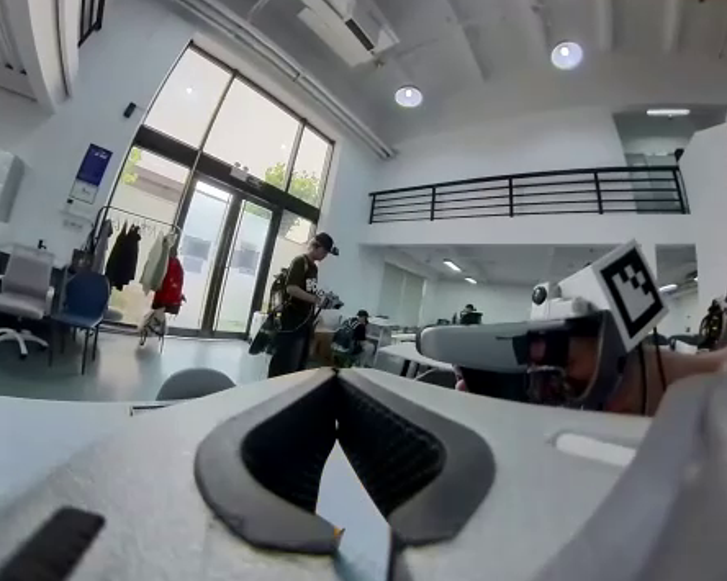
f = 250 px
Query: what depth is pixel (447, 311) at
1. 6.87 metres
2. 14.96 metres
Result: 1.
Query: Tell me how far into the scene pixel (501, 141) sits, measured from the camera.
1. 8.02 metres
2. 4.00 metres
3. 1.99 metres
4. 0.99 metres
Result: 2.
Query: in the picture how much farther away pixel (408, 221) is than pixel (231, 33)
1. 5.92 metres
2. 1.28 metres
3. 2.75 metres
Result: 3.
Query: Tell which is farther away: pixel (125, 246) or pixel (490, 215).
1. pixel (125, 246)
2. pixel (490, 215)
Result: 2.
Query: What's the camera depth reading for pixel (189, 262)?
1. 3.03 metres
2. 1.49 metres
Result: 1.
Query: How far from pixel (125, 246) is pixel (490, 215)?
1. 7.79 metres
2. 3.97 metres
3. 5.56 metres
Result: 3.
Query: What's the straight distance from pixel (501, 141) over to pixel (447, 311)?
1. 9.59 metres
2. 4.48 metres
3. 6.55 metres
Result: 2.
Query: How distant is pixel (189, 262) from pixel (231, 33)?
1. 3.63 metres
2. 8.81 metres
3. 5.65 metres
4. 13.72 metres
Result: 1.
